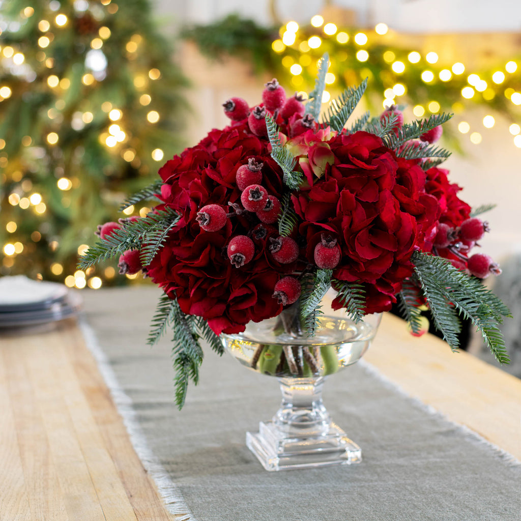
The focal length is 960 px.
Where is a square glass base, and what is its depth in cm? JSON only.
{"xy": [301, 449], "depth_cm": 97.3}
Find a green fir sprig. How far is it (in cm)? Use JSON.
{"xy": [462, 300], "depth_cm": 88.1}
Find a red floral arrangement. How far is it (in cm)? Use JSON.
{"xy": [309, 222], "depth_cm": 83.0}
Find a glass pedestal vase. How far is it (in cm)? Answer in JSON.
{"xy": [301, 386], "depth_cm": 98.2}
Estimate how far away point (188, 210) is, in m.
0.859
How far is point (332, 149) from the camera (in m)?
0.846
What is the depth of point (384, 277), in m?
0.837
